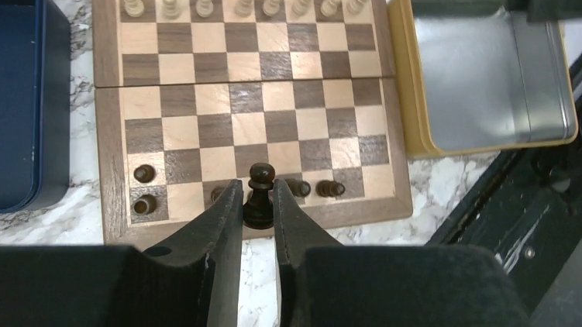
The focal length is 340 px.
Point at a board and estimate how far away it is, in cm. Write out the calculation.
Pixel: (239, 91)
Endpoints: (96, 102), (393, 82)
Size in pixels = √((393 - 96)² + (102 - 82)²) = 298 px
Actual size ≈ 28.3 cm
Distance from the camera = focal length · actual size / size in pixels = 340 · 28.3 / 298 = 32.3 cm
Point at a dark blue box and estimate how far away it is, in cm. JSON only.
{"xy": [5, 24], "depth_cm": 30.0}
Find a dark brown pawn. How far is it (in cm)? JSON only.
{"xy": [328, 187], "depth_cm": 29.5}
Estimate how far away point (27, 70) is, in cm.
29.9
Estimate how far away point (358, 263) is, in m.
0.033
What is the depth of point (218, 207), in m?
0.107
